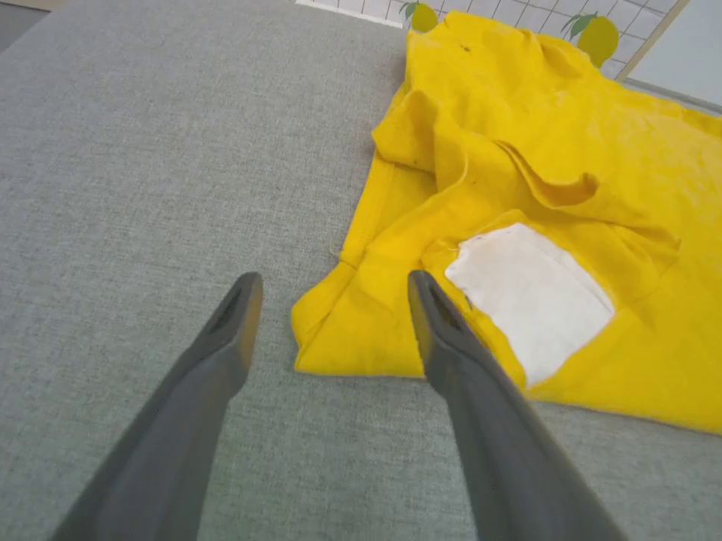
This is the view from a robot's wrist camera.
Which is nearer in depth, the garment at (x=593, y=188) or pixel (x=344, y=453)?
Between the garment at (x=593, y=188) and pixel (x=344, y=453), the one that comes first in depth is pixel (x=344, y=453).

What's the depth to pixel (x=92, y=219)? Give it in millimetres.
The camera is separated from pixel (x=92, y=219) by 154 millimetres.

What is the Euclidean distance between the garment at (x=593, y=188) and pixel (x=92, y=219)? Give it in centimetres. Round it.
Measured in 3D, the distance from the garment at (x=593, y=188) to pixel (x=92, y=219) is 23 centimetres.

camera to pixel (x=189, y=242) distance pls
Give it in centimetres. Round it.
The range from the camera to pixel (x=189, y=242) is 16 centimetres.

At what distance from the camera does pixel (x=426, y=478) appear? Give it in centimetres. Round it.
Pixel (x=426, y=478) lies at roughly 13 centimetres from the camera.

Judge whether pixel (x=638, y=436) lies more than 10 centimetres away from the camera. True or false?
True

